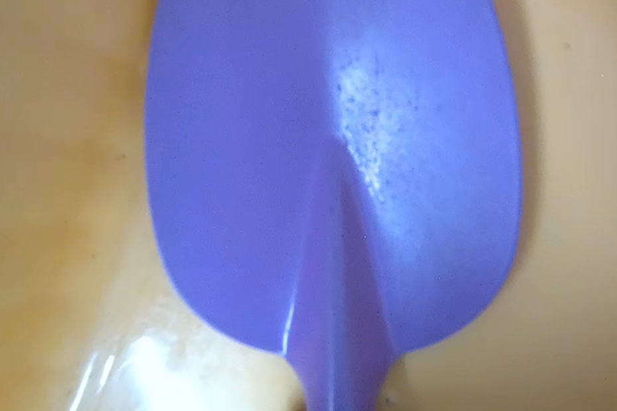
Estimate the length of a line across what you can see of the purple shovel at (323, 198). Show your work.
Actual size ~ 7.1 cm
Edge pixels: (149, 198), (520, 198)
Size in pixels = 520 - 149 = 371 px
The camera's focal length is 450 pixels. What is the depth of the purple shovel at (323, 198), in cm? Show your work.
Depth = focal length * actual size / size in pixels = 450 * 7.1 / 371 = 8.6 cm
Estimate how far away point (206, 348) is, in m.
0.10
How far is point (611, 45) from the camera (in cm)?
8.4
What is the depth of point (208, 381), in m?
0.10
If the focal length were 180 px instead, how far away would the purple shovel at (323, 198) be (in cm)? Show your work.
Depth = focal length * actual size / size in pixels = 180 * 7.1 / 371 = 3.4 cm
